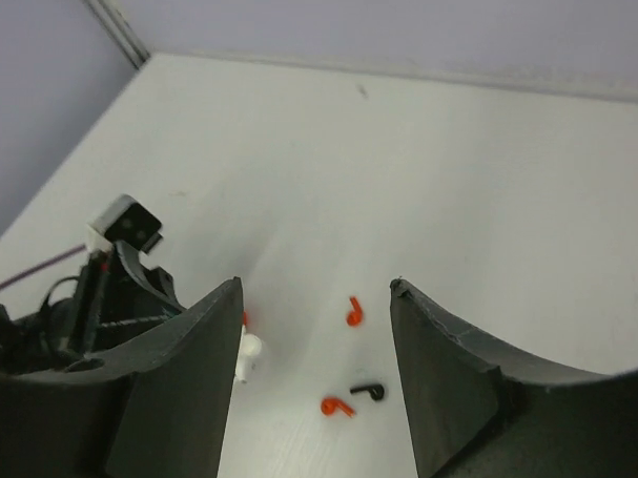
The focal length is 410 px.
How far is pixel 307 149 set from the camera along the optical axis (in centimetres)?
55.2

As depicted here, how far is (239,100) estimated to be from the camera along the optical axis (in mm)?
641

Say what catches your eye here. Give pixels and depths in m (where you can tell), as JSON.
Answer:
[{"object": "black earbud", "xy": [369, 388], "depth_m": 0.375}, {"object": "white case", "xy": [250, 355]}, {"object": "earbuds", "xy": [354, 317], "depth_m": 0.412}]

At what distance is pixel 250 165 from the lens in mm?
565

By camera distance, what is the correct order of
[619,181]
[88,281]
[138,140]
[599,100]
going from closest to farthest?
1. [88,281]
2. [619,181]
3. [599,100]
4. [138,140]

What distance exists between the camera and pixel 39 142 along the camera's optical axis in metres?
0.692

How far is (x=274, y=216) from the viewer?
510mm

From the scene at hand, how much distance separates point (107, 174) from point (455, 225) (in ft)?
1.711

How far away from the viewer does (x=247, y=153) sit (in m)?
0.578

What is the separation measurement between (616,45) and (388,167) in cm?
26.4

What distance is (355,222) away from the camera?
47.6 centimetres

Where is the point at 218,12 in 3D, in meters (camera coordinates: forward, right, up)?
(0.621, -0.153, 0.345)

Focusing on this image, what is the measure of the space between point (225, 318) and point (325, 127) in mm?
477

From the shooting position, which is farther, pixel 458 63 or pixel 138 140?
pixel 138 140

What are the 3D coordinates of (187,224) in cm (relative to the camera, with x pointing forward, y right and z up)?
(54.2, -17.3, 1.9)

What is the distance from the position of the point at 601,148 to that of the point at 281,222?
367mm

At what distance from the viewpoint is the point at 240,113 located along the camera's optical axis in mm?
623

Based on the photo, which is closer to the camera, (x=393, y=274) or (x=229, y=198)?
(x=393, y=274)
